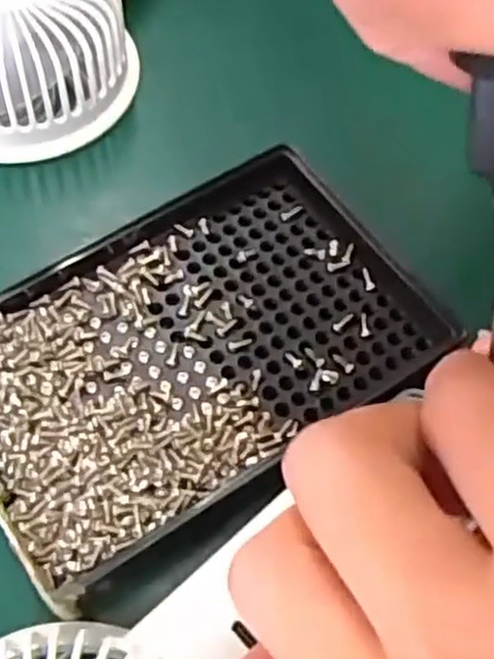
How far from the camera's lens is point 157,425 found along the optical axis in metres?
0.210

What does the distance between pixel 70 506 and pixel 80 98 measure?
0.497ft

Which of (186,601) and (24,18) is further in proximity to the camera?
(24,18)

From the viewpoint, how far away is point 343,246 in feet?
0.812

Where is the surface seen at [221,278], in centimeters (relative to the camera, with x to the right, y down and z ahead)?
(-0.8, -1.5, 23.9)

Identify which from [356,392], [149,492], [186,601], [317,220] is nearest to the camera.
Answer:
[186,601]

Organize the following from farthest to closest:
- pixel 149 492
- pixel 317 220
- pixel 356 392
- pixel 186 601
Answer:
pixel 317 220, pixel 356 392, pixel 149 492, pixel 186 601

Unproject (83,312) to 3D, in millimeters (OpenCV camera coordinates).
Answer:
(-50, -5, 228)

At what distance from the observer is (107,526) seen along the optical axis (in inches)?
7.55

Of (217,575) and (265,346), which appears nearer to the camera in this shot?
(217,575)

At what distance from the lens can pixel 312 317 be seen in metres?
0.235

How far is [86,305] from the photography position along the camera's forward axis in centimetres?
22.9

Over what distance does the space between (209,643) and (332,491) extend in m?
0.063

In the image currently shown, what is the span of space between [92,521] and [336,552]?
0.282 feet

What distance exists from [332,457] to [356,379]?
0.306 ft

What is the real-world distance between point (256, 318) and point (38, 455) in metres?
0.078

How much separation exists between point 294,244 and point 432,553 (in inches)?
5.73

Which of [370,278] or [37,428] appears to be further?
[370,278]

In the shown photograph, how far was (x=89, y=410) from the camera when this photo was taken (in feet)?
0.685

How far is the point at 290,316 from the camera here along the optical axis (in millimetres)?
235

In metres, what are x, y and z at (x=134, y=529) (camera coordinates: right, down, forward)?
(-0.029, 0.052, 0.192)

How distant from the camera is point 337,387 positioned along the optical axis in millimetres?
223

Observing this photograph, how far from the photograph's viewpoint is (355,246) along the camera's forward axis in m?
0.247
